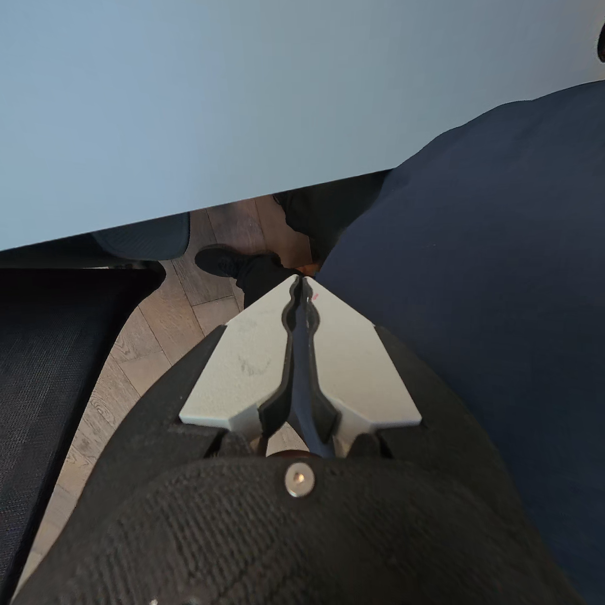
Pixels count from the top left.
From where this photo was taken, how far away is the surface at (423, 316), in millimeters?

134 mm

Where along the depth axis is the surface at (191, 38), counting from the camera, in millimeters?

138 mm

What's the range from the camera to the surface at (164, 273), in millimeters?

517 mm

